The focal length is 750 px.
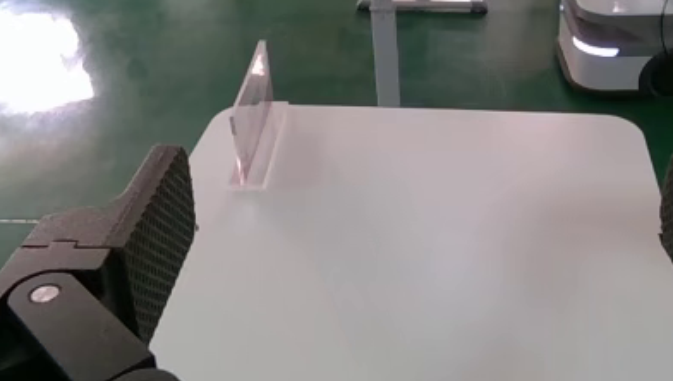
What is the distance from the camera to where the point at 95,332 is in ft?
0.333

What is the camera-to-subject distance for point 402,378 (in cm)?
46.6

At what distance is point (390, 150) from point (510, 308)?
194mm

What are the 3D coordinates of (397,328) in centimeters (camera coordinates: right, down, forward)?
(4.1, 9.0, 49.6)

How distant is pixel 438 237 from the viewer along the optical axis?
562mm

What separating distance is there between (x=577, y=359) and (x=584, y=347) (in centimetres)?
1.1

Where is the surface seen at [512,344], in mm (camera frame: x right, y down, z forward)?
(115, 99, 486)

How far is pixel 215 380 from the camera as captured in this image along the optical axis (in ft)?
1.525

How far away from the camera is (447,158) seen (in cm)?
64.2

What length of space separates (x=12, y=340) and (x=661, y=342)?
46.4cm

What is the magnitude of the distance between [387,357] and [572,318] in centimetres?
13.1

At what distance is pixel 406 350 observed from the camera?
48.1 centimetres

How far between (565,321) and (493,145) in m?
0.204

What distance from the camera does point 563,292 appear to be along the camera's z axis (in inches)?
20.47

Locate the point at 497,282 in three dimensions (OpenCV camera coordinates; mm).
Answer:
(114, 64, 527)

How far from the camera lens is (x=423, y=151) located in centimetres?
64.7

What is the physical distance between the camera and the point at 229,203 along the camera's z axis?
0.592m
